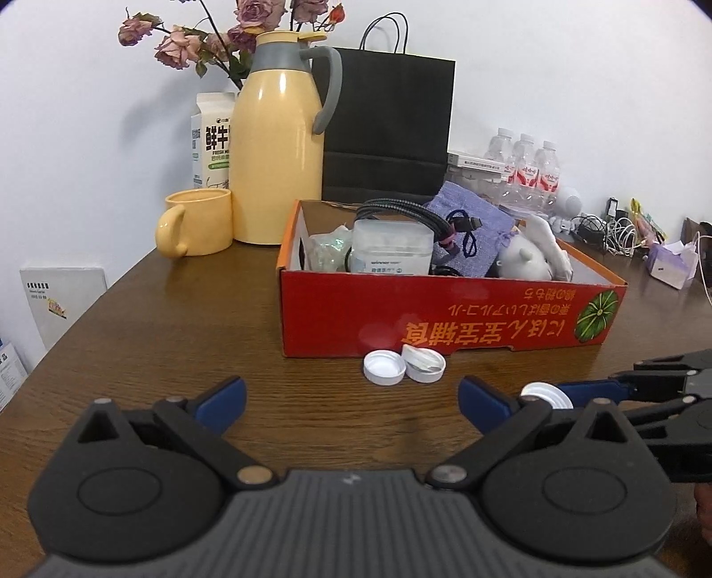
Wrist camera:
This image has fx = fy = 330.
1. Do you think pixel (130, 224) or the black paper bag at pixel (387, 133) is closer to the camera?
black paper bag at pixel (387, 133)
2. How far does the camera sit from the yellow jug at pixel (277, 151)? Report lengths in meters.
0.399
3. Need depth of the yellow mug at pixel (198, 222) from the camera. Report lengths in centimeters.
39.0
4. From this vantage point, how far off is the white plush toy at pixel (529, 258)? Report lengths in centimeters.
28.3
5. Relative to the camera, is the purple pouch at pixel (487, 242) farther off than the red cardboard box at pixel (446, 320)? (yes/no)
yes
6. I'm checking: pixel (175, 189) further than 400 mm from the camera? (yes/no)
yes
